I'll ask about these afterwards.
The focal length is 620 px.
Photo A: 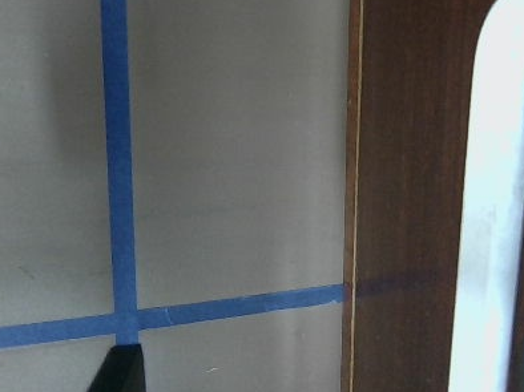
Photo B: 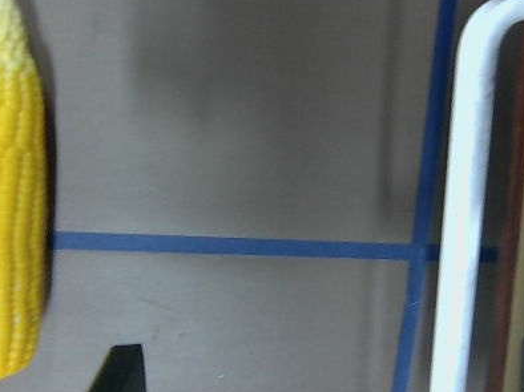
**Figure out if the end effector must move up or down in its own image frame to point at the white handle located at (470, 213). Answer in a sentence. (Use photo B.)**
In the gripper's camera frame, the direction toward the white handle located at (470, 213) is up.

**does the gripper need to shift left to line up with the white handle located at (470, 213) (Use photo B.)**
No

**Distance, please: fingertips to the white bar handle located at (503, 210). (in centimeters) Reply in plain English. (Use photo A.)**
Distance from the fingertips to the white bar handle located at (503, 210): 6.0 cm.

